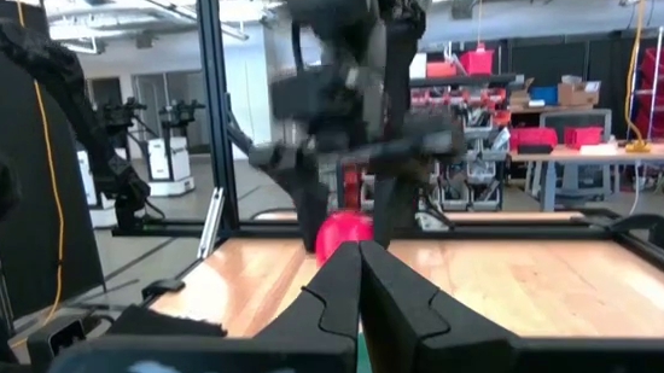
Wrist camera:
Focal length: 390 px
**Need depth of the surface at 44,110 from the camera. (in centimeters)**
~223.9 cm

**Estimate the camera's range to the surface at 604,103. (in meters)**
~3.763 m

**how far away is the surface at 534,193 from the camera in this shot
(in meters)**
~2.856 m

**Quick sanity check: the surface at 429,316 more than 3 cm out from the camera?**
yes

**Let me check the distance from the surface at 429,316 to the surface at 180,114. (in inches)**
~186.3 in

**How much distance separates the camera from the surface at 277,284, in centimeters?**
~59.1 cm

